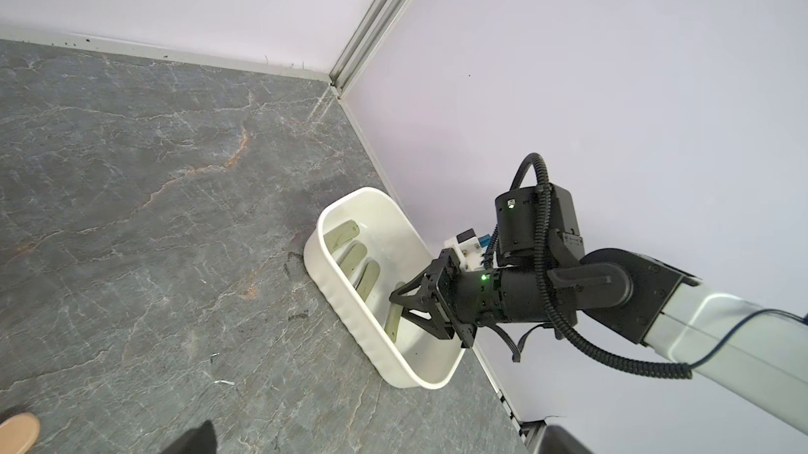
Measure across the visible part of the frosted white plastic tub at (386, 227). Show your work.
Real size ~ 24.7 cm
Edges: (329, 205), (450, 377)
Size in pixels = sqrt((450 - 329)**2 + (377 - 205)**2) = 210 px
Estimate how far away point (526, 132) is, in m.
0.506
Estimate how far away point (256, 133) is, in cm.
46.6
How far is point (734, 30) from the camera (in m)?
0.360
